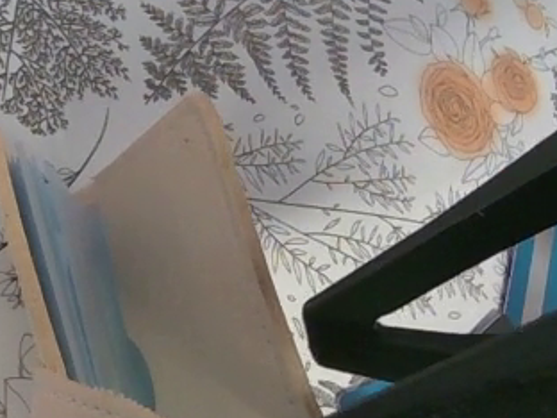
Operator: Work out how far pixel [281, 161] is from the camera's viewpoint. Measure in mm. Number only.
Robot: 256
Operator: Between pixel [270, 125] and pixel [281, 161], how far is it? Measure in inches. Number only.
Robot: 0.5
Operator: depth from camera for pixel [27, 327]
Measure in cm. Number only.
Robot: 19.2
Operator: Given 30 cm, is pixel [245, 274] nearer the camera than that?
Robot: yes
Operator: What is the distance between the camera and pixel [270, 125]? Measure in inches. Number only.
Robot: 10.1
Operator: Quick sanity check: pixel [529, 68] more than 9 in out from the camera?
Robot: yes
